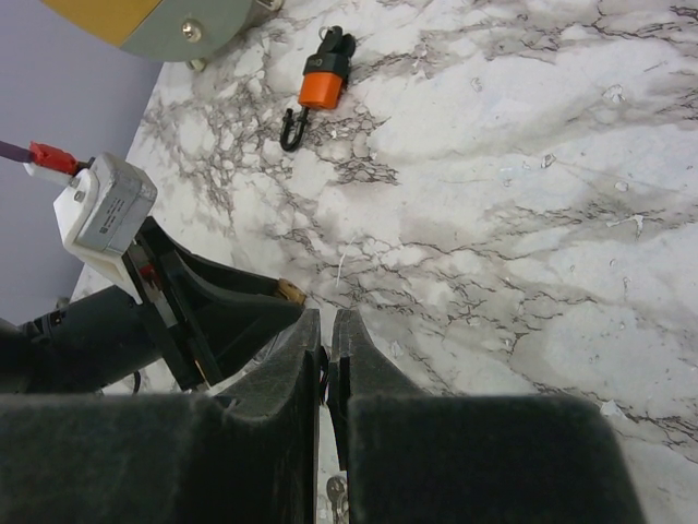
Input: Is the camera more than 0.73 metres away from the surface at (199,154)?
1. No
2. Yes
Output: 1
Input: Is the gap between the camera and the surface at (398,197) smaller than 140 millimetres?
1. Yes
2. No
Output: 2
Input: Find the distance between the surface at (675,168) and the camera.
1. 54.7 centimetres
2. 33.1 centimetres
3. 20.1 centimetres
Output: 3
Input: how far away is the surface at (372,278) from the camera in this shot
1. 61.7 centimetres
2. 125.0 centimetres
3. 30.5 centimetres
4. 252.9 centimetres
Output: 3
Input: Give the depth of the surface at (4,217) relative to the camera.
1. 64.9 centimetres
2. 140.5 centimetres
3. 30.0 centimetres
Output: 1
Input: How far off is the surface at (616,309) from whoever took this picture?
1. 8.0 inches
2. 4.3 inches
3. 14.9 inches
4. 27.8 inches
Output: 1
